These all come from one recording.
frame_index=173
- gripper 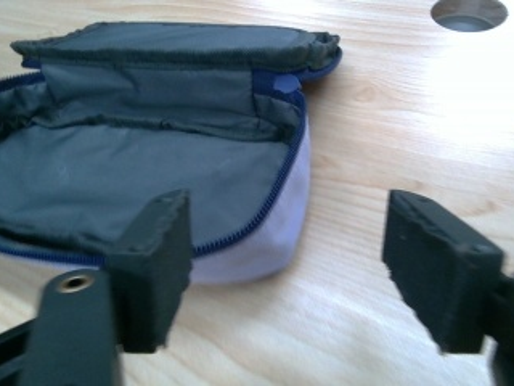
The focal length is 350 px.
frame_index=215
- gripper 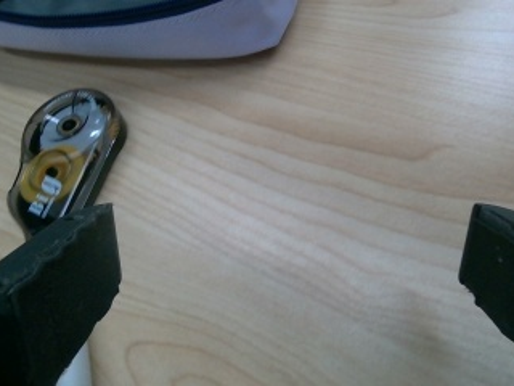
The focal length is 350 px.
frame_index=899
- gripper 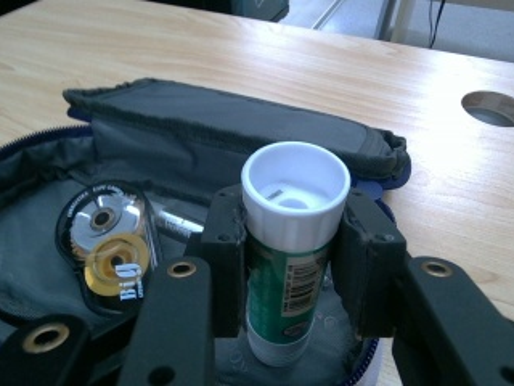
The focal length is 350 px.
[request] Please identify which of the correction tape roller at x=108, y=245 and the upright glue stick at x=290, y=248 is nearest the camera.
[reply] the upright glue stick
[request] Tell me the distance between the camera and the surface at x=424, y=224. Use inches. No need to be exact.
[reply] 8 inches
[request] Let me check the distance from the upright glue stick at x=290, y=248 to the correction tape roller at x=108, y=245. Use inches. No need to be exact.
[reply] 4 inches
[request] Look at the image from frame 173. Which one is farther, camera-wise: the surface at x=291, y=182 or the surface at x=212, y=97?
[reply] the surface at x=212, y=97
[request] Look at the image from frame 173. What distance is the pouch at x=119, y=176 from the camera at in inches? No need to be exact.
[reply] 8 inches
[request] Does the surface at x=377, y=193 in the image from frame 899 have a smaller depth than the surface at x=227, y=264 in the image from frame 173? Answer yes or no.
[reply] no
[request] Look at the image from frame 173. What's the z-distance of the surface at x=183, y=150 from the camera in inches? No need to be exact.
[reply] 8 inches
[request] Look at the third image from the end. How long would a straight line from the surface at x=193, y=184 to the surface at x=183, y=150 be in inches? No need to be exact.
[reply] 1 inch
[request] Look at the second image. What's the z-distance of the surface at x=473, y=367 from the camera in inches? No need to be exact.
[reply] 4 inches
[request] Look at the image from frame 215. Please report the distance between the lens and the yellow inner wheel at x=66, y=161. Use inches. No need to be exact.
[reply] 6 inches
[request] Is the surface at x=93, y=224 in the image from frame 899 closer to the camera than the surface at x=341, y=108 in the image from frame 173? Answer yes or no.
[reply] yes
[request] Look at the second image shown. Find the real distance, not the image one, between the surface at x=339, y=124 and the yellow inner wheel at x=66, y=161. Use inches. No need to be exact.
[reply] 5 inches
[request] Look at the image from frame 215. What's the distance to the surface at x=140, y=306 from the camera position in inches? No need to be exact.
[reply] 5 inches
